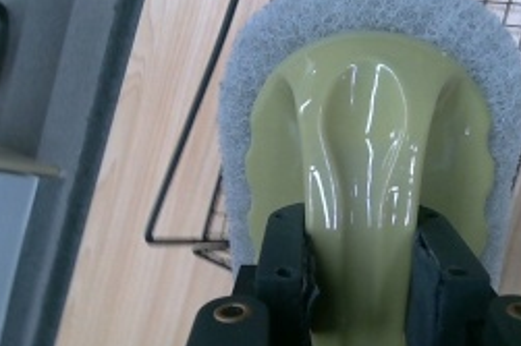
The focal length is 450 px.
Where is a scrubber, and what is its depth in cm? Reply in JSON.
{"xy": [372, 110], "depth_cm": 8.8}
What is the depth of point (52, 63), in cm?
141.3
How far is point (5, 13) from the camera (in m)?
1.540
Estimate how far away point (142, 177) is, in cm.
39.3
